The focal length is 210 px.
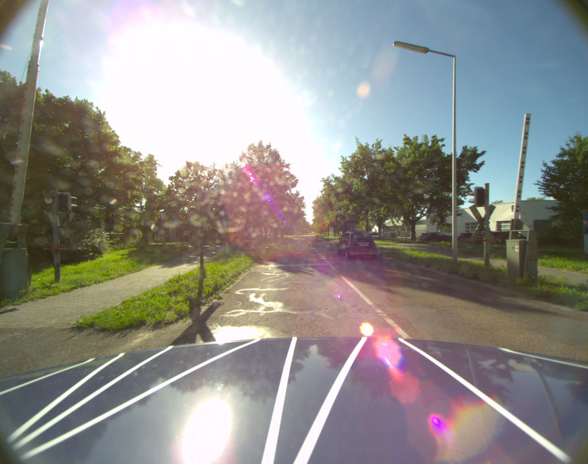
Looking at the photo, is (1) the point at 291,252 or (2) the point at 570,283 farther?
(1) the point at 291,252

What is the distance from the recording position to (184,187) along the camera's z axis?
29615mm

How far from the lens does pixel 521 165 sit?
5.57 meters

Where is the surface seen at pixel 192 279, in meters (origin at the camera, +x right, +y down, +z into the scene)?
(-3.01, 1.32, 6.04)

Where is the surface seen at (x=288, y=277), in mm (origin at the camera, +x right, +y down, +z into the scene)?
(-253, 1585, 7499)

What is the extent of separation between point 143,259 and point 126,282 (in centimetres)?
594

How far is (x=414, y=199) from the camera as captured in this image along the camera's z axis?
22.4 m

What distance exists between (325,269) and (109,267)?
9.76m

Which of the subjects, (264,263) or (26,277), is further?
(264,263)

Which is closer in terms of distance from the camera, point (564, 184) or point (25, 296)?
point (25, 296)

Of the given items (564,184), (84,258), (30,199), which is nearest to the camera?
(84,258)

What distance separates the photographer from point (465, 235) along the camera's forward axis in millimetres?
23310

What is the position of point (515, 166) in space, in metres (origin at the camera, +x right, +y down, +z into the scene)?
(6.06, -1.85, 5.67)

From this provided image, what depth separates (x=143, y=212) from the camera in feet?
134

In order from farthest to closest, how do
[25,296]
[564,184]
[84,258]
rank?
[564,184]
[84,258]
[25,296]

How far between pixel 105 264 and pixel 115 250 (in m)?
8.36

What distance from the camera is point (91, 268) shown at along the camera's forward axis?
9.42m

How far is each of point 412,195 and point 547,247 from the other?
1063 centimetres

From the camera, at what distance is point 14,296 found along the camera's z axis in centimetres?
502

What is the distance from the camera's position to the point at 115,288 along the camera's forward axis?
643cm

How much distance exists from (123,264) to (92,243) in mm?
2905

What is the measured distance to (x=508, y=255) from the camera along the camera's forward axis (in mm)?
5563

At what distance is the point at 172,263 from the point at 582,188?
2743 centimetres
